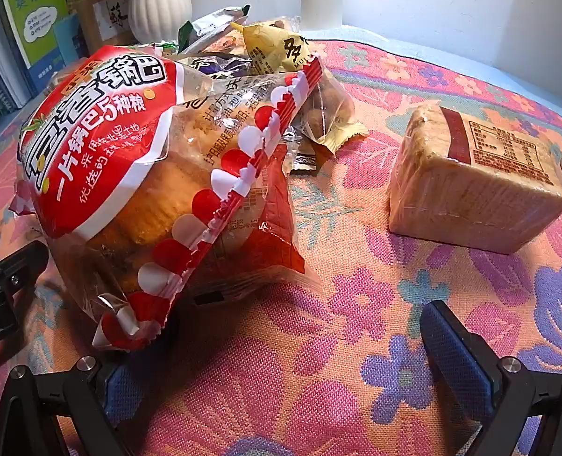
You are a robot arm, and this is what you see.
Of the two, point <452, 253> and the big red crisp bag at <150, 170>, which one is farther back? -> Point <452, 253>.
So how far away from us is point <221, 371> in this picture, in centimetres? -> ~9.6 centimetres.
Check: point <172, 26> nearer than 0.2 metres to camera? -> No.
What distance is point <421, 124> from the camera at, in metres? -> ~0.094 metres.
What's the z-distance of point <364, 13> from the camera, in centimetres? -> ~29.8 centimetres.
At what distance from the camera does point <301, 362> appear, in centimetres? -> ~9.6 centimetres.
